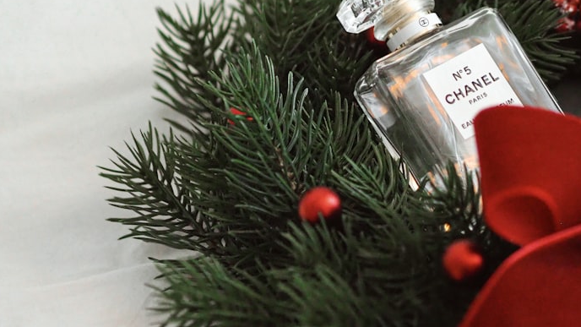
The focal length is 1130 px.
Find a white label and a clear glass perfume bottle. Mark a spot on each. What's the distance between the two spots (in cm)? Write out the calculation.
White label: pixel (469, 87), depth: about 42.6 cm
Clear glass perfume bottle: pixel (434, 70), depth: about 42.7 cm
Gap across the image: about 1.5 cm
Depth gap = 42.7 - 42.6 = 0.1 cm
Straight-line distance = sqrt(gap across the image^2 + depth gap^2) = sqrt(1.5^2 + 0.1^2) = 1.5 cm
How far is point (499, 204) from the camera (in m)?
0.368
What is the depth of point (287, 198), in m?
0.414
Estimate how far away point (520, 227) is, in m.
0.371
